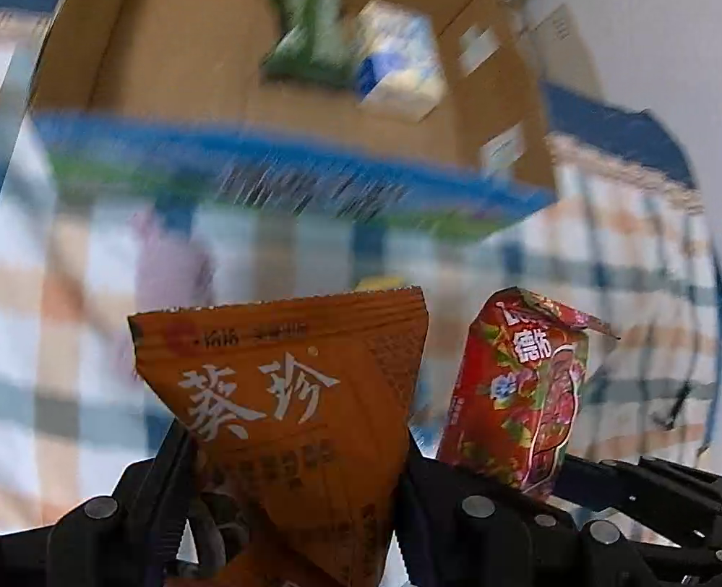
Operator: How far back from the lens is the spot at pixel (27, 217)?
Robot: Estimated at 237 millimeters.
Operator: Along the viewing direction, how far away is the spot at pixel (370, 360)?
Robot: Approximately 92 millimeters.
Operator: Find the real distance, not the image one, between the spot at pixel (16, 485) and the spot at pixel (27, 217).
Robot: 184 millimeters
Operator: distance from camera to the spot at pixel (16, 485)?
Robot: I'd estimate 201 millimeters.
